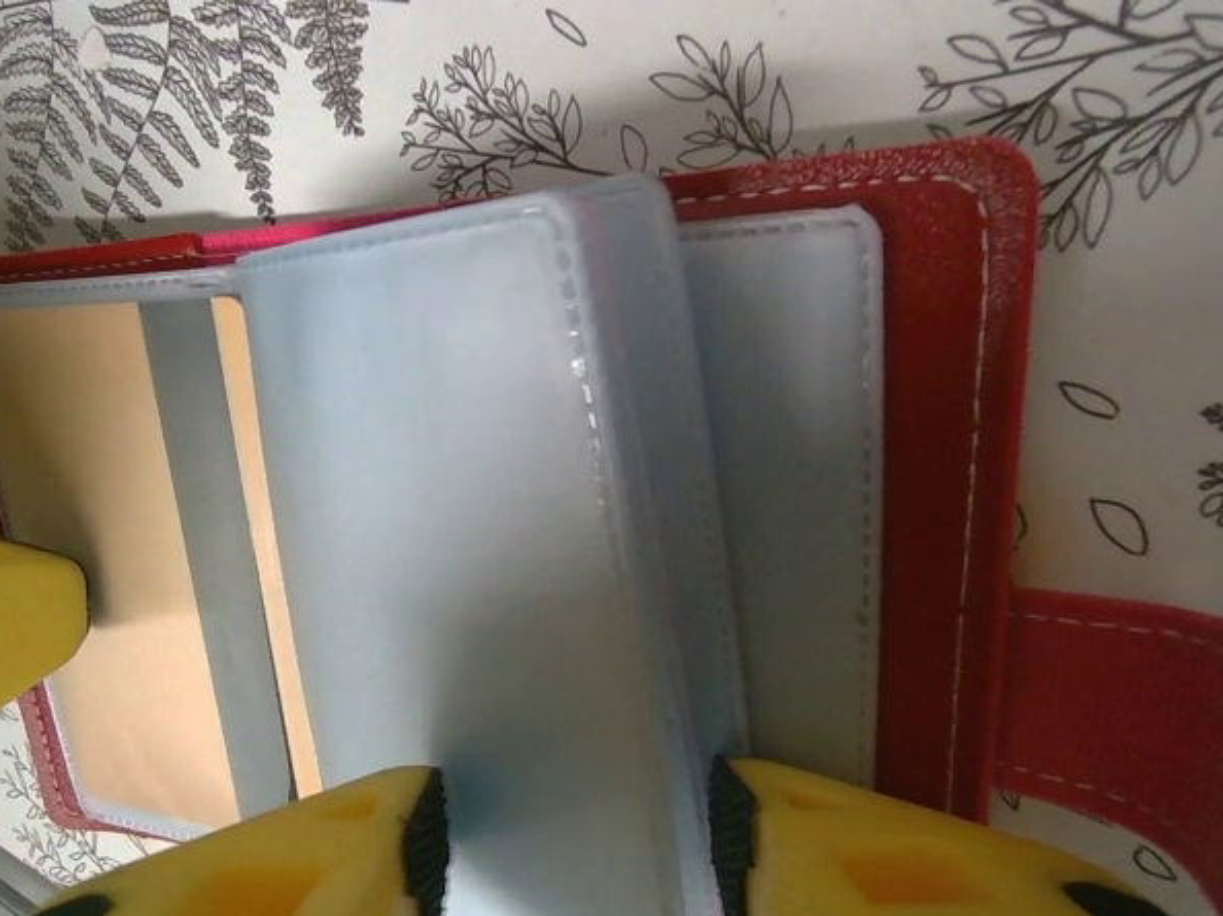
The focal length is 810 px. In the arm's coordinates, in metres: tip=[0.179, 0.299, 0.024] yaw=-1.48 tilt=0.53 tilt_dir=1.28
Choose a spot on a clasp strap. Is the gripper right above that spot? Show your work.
Clasp strap: at (1121, 711)
Where the gripper would land: (580, 799)
Error right in the picture ≈ 0.053 m
Error up in the picture ≈ 0.017 m
Picture right, in the arm's axes = (cos(yaw), sin(yaw)) = (cos(-1.48), sin(-1.48)) = (0.091, -0.996)
Picture up, in the arm's axes = (-sin(yaw), cos(yaw)) = (0.996, 0.091)
Move = error right * picture right + error up * picture up = 0.053 * (0.091, -0.996) + 0.017 * (0.996, 0.091) = (0.022, -0.051) m
New position = tip + move = (0.179, 0.299) + (0.022, -0.051) = (0.201, 0.248) m
Distance to move = sqrt(0.022^2 + (-0.051)^2) = 0.056 m
Lined up (within 0.02 m)? 0.056 >= 0.02, so no
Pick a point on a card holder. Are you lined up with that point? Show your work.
Card holder: at (935, 412)
Where the gripper would land: (580, 799)
Error right in the picture ≈ 0.033 m
Error up in the picture ≈ 0.046 m
Picture right, in the arm's axes = (cos(yaw), sin(yaw)) = (cos(-1.48), sin(-1.48)) = (0.091, -0.996)
Picture up, in the arm's axes = (-sin(yaw), cos(yaw)) = (0.996, 0.091)
Move = error right * picture right + error up * picture up = 0.033 * (0.091, -0.996) + 0.046 * (0.996, 0.091) = (0.049, -0.029) m
New position = tip + move = (0.179, 0.299) + (0.049, -0.029) = (0.228, 0.270) m
Distance to move = sqrt(0.049^2 + (-0.029)^2) = 0.057 m
Lined up (within 0.02 m)? 0.057 >= 0.02, so no
